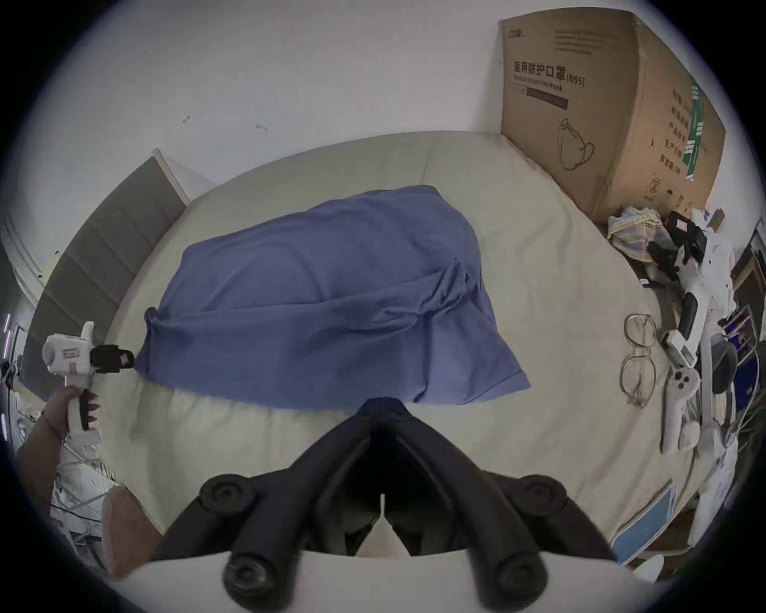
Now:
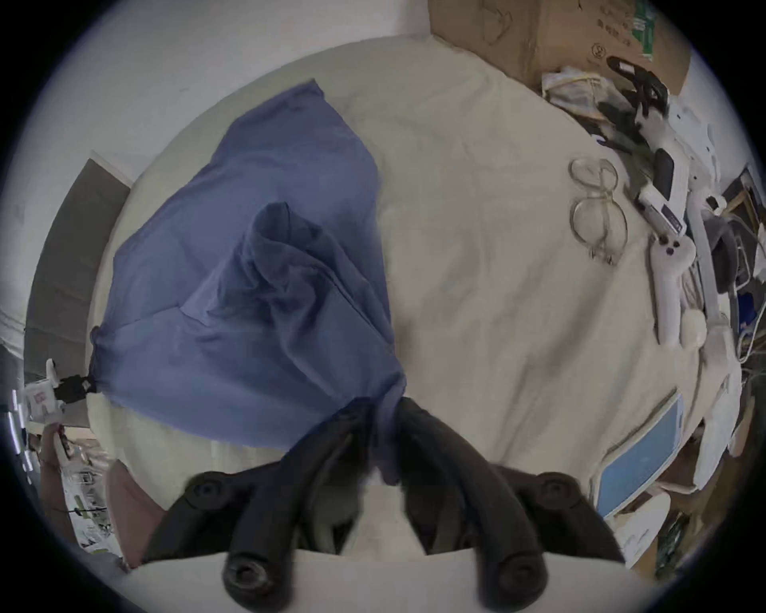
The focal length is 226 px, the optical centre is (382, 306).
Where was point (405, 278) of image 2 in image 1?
[521, 431]
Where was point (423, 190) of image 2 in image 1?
[534, 357]
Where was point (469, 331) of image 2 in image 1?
[553, 466]
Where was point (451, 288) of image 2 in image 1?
[547, 439]
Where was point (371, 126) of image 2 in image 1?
[489, 272]
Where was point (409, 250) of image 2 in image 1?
[525, 410]
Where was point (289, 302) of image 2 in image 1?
hidden
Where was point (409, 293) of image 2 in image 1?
[522, 443]
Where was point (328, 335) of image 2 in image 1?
hidden
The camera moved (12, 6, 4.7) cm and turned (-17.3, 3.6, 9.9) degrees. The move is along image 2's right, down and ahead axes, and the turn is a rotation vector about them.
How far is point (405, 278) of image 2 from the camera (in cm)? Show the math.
In image 1: (521, 431)
Lens distortion: too large to triangulate
Depth ≈ 15.6 cm
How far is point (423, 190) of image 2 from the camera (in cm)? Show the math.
In image 1: (534, 357)
Lens distortion: too large to triangulate
Depth ≈ 17.3 cm
